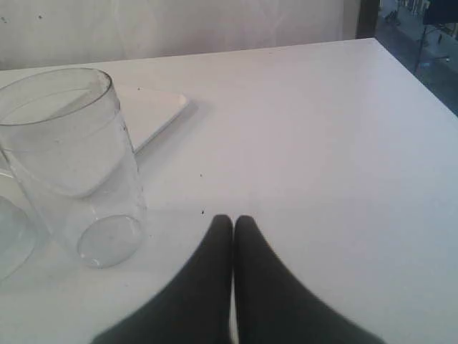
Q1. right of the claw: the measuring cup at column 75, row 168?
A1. Nope.

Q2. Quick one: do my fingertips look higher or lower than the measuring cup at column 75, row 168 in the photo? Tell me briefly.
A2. The fingertips are lower in the photo.

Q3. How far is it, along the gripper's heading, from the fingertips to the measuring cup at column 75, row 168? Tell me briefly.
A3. 11.8cm ahead.

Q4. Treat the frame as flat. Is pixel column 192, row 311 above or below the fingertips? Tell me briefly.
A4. Pixel column 192, row 311 appears below the fingertips in the frame.

